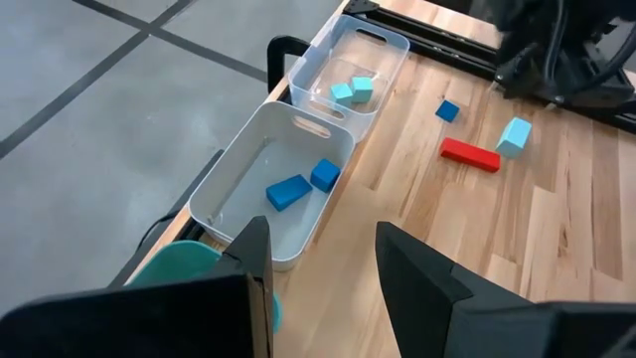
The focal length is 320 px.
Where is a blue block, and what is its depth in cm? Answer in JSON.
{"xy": [288, 190], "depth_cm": 43.7}
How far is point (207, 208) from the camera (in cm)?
40.1
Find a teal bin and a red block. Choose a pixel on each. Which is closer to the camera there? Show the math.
Teal bin: pixel (186, 259), depth ~ 35.9 cm
Red block: pixel (458, 150), depth ~ 50.4 cm
Compare the depths: 35.9 < 50.4
Answer: teal bin
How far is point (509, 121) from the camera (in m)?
0.562
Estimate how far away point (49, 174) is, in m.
1.336
